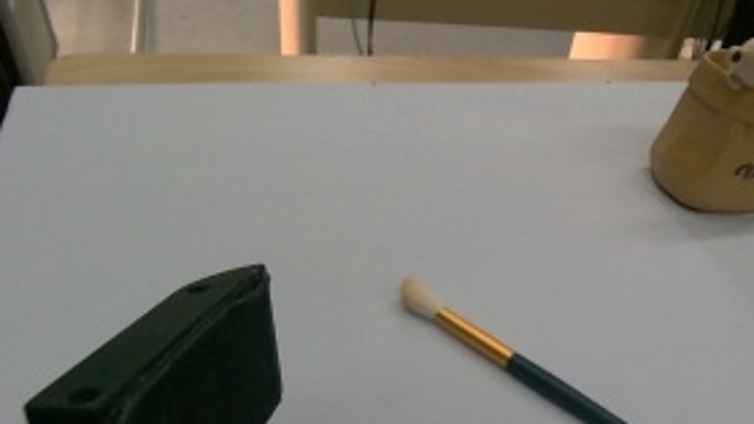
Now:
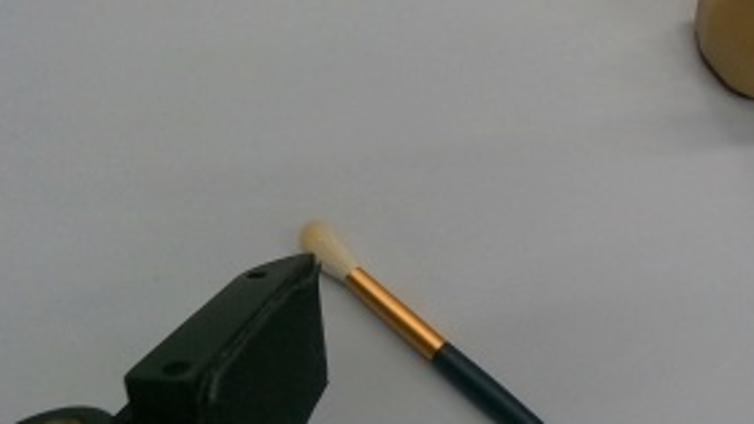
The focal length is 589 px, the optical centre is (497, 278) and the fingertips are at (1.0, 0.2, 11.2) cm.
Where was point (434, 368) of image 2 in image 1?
[508, 374]
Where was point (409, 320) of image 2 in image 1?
[486, 339]
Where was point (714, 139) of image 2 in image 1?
[681, 235]
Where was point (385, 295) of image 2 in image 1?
[467, 325]
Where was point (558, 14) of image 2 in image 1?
[552, 163]
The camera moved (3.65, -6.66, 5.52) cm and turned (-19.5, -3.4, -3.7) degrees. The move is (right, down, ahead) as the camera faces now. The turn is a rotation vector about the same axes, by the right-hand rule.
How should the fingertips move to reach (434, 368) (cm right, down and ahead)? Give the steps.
Match in image 1: (508, 374)
Lens distortion: small
Without the rotation = (508, 374) rotated by (19.5, 3.4, 3.7) degrees = (544, 173)
Disparity in y = 173 − 368 = -195 px
Pixels from centre = 173 − 278 = -105 px
Depth = (focal length × move down − pixels from centre × move ahead) / disparity = (589 × (-6.66) − (-105) × 5.52) / (-195) = (-3922.74 − (-579.6)) / (-195) = -3343.14 / (-195) = 17.1 cm
Right of the camera = (x − centre x) × depth / focal length = (434 − 497) × 17.1 / 589 = -1.8 cm
Down from the camera = (y − centre y) × depth / focal length = (368 − 278) × 17.1 / 589 = 2.6 cm
Offset = (right, down, depth) − fingertips = (-1.8, 2.6, 17.1) − (1.0, 0.2, 11.2) = (-2.8, 2.4, 5.9) cm
If I closed now, would that point be between the fingertips? no
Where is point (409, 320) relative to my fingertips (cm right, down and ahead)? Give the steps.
Match in image 1: (486, 339)
Lens distortion: small
Without the rotation = (486, 339) rotated by (19.5, 3.4, 3.7) degrees = (524, 136)
Disparity in y = 136 − 320 = -184 px
Pixels from centre = 136 − 278 = -142 px
Depth = (focal length × move down − pixels from centre × move ahead) / disparity = (589 × (-6.66) − (-142) × 5.52) / (-184) = (-3922.74 − (-783.84)) / (-184) = -3138.9 / (-184) = 17.1 cm
Right of the camera = (x − centre x) × depth / focal length = (409 − 497) × 17.1 / 589 = -2.6 cm
Down from the camera = (y − centre y) × depth / focal length = (320 − 278) × 17.1 / 589 = 1.2 cm
Offset = (right, down, depth) − fingertips = (-2.6, 1.2, 17.1) − (1.0, 0.2, 11.2) = (-3.6, 1.0, 5.9) cm
If I closed now, would that point be between the fingertips? no
